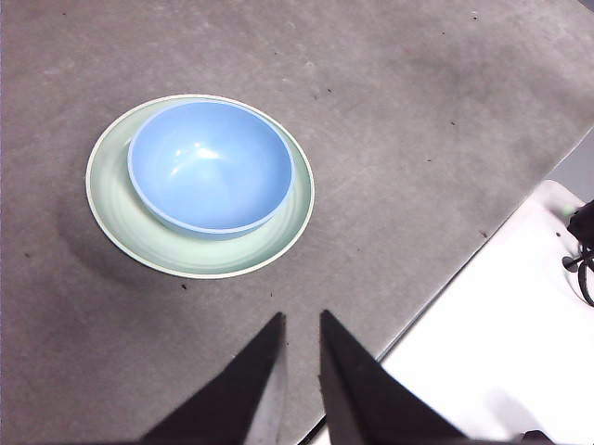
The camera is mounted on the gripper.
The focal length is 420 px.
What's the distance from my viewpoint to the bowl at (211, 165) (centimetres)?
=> 41.3
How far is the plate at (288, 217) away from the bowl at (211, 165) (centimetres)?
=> 9.3
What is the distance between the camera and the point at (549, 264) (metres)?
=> 0.465
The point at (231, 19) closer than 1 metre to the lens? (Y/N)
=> Y
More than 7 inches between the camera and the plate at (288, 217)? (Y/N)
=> Y
